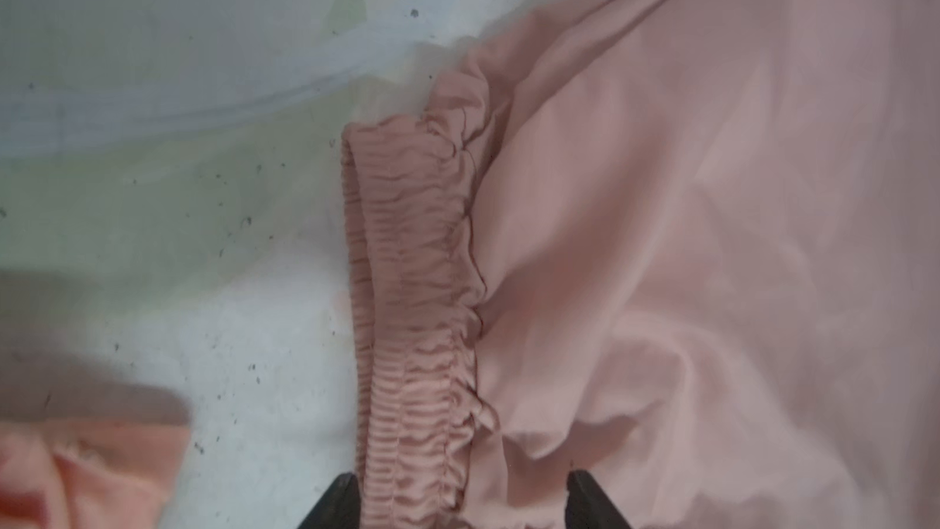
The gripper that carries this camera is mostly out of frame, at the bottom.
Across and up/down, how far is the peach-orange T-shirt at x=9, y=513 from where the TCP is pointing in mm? left by 125 and down by 16
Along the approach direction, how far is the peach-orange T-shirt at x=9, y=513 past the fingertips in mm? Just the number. 9
